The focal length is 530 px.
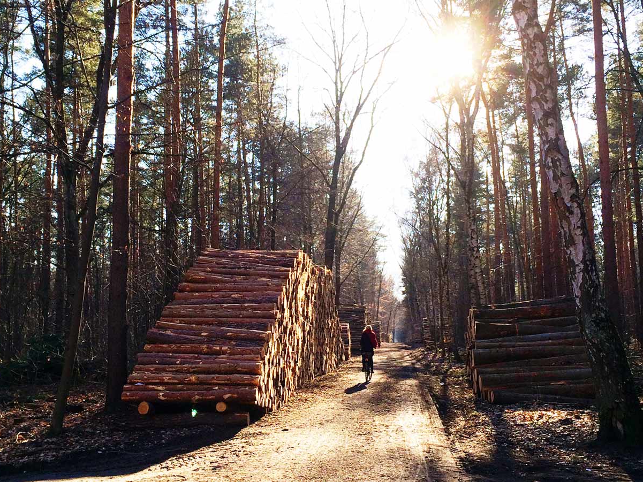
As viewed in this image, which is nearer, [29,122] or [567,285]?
[29,122]

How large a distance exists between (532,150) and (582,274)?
19973 mm

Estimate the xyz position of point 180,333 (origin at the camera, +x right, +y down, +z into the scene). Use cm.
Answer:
(-283, 185, 1056)

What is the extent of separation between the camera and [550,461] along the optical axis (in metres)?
6.70

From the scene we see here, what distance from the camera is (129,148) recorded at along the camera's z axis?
10.8m

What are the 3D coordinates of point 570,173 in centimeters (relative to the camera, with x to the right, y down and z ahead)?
(365, -99, 772)

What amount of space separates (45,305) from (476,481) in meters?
17.5

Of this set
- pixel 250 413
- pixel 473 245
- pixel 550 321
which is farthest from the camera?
pixel 473 245

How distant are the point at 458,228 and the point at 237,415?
30.2 meters

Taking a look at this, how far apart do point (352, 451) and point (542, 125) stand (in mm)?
5544

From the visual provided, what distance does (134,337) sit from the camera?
61.1ft

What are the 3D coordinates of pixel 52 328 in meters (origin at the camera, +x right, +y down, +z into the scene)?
(-10.85, 3.51, 21.19)

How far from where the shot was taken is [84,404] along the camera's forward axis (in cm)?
1159

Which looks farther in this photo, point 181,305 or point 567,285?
point 567,285

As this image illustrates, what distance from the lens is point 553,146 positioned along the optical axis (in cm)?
781

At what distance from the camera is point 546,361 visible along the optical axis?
11.8 meters

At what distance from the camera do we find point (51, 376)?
15398 millimetres

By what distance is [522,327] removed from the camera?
42.2 ft

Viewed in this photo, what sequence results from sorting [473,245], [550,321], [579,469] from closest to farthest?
[579,469]
[550,321]
[473,245]

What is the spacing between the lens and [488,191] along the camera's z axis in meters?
35.9

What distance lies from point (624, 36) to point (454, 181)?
682 inches

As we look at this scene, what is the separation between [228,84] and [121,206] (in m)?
16.4

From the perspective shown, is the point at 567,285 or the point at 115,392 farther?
the point at 567,285
